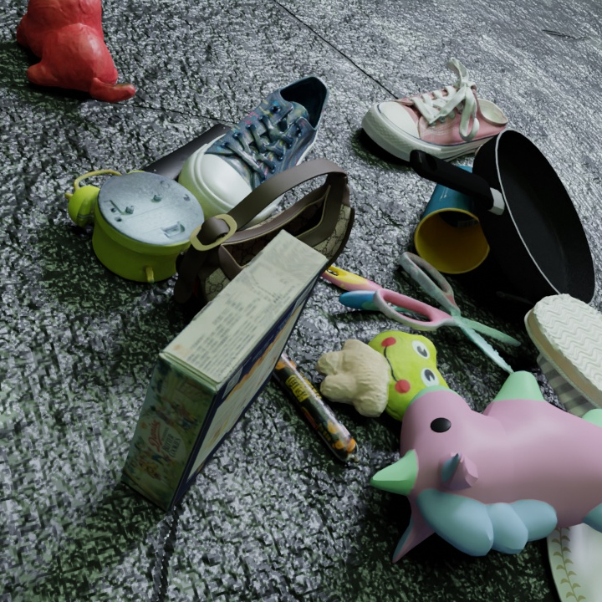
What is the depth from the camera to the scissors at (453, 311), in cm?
73.6
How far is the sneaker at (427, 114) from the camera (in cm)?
94.4
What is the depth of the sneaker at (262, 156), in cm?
73.6
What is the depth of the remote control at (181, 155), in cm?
73.0
